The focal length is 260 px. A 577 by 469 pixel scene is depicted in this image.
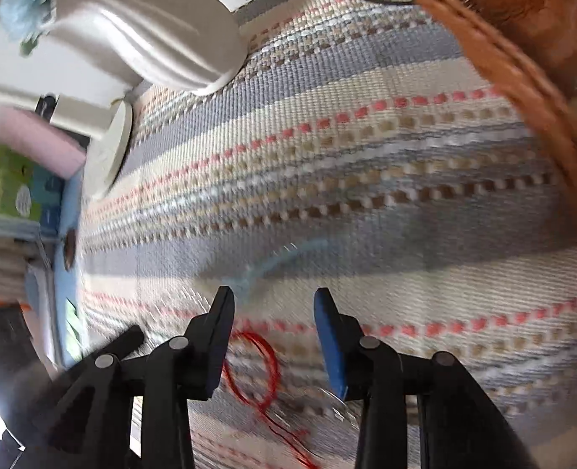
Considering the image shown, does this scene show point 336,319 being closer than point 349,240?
Yes

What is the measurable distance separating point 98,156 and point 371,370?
1.424 ft

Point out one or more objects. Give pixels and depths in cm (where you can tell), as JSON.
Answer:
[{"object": "red cord", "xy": [258, 364]}, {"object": "brown wicker basket", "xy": [527, 54]}, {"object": "blue clip", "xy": [276, 259], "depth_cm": 16.0}]

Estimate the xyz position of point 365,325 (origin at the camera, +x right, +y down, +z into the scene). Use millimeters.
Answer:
(42, 49, 130)

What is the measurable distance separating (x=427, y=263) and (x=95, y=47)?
45.6 centimetres

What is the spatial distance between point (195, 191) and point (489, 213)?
0.688 feet

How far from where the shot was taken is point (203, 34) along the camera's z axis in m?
0.143

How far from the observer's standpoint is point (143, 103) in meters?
0.282

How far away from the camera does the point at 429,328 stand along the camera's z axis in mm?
113

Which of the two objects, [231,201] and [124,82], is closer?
[231,201]

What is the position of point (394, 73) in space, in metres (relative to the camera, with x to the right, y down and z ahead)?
(0.069, -0.101, 0.132)

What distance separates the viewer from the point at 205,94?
212 millimetres

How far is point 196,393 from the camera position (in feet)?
0.214

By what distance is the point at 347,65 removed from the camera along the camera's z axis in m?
0.149

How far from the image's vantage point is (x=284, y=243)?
159mm

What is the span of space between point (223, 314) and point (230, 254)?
0.273 ft

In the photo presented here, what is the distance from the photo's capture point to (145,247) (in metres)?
0.234

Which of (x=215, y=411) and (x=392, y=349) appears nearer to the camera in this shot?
(x=392, y=349)
